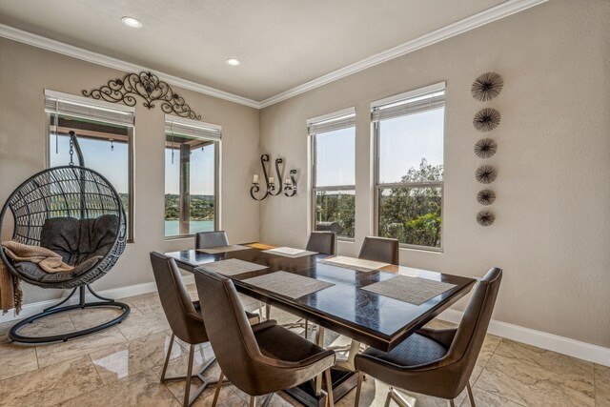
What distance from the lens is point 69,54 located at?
3.22 meters

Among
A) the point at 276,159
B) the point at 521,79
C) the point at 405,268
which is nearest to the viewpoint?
the point at 405,268

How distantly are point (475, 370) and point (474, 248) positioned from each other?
1089 millimetres

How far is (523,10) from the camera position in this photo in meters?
2.46

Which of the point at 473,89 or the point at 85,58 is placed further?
the point at 85,58

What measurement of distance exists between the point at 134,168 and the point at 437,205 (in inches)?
143

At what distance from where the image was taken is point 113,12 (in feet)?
8.56

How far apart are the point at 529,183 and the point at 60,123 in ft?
15.6

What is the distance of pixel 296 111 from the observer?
4.43 m

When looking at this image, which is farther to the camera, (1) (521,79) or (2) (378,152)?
(2) (378,152)

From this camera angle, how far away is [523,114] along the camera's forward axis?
2.48 meters

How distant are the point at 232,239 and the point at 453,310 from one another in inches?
126

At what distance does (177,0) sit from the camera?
244 centimetres

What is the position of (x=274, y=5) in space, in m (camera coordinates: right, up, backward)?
(-0.27, 1.70, -2.51)

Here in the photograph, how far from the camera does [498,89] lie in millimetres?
2596

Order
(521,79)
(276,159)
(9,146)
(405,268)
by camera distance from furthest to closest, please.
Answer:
(276,159)
(9,146)
(521,79)
(405,268)

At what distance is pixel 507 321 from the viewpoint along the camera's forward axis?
261 cm

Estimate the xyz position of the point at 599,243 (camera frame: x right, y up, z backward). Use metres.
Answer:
(2.20, -0.30, -2.19)

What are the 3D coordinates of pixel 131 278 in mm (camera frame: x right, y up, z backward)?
(-2187, -947, -3682)

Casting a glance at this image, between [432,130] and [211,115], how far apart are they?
3105mm

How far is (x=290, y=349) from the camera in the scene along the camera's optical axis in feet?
4.93

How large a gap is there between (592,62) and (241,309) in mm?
3007
